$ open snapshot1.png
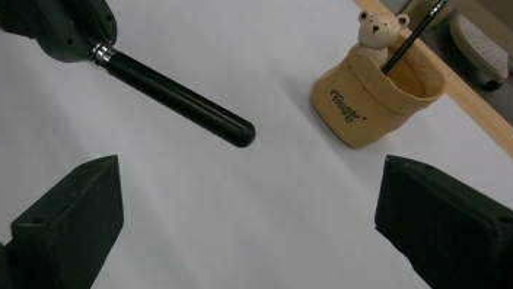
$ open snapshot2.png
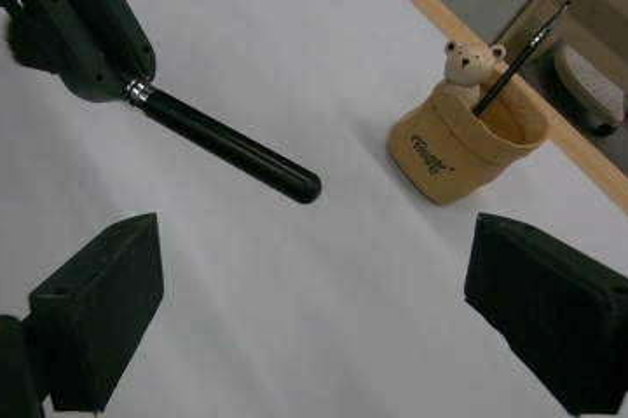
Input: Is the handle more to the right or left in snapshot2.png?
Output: left
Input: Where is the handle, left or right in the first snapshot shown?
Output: left
